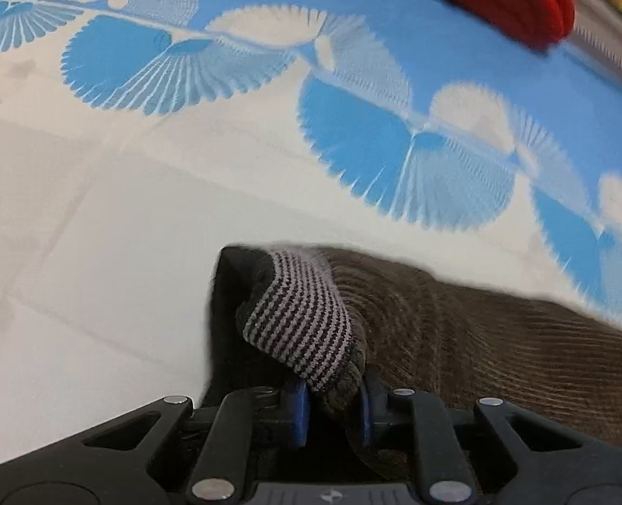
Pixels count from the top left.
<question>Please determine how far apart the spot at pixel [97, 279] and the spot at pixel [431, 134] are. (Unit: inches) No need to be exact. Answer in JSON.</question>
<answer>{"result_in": 15}</answer>
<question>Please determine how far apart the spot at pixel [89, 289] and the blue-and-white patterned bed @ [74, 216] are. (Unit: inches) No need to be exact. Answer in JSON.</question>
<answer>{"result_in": 3}</answer>
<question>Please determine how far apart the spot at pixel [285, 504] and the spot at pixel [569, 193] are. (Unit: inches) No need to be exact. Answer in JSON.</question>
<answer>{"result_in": 23}</answer>
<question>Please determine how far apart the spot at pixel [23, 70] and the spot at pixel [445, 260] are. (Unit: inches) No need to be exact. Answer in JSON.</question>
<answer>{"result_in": 20}</answer>
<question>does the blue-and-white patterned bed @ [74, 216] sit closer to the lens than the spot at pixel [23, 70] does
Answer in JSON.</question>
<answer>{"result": true}</answer>
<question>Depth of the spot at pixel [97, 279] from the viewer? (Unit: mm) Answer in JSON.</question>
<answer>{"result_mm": 272}</answer>
